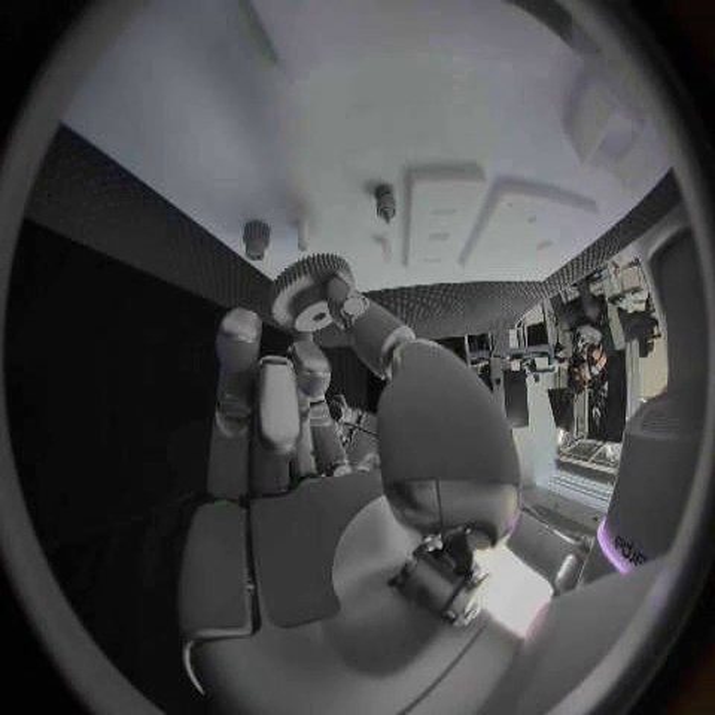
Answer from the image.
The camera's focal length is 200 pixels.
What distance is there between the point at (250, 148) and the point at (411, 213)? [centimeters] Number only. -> 11.4
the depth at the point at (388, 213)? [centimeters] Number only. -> 11.9
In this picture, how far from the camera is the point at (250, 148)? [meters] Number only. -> 0.081
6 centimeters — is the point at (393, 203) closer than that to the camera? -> No
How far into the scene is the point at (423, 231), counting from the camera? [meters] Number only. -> 0.152
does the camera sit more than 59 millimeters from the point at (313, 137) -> Yes
